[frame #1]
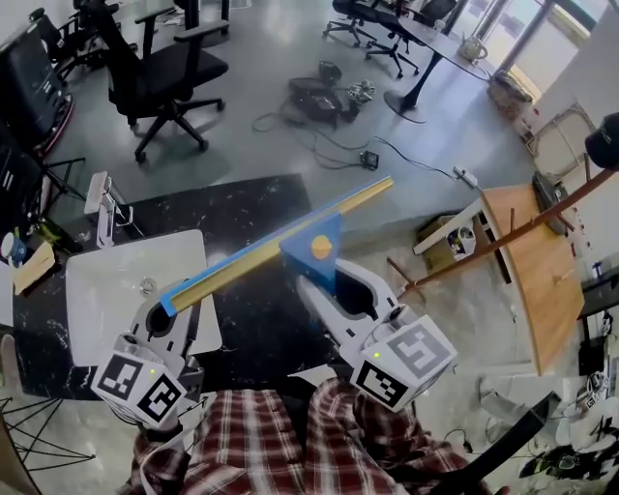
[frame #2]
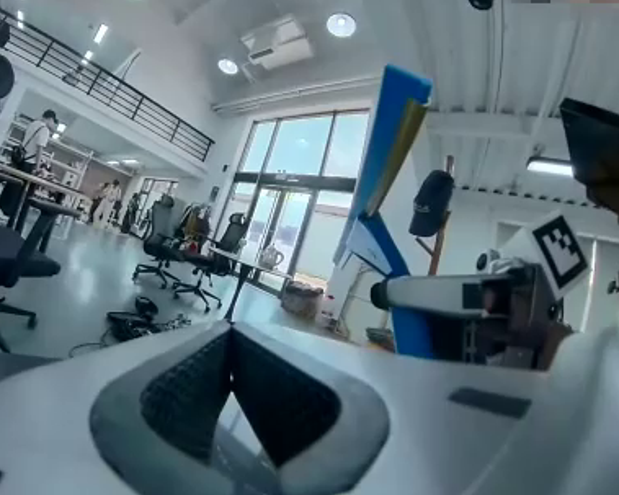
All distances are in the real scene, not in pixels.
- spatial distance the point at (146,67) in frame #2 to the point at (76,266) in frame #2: 5.42 metres
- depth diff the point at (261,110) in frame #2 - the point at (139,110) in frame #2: 1.61 metres
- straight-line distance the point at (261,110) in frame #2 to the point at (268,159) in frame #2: 1.49 metres
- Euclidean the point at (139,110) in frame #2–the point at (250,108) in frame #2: 3.01 metres
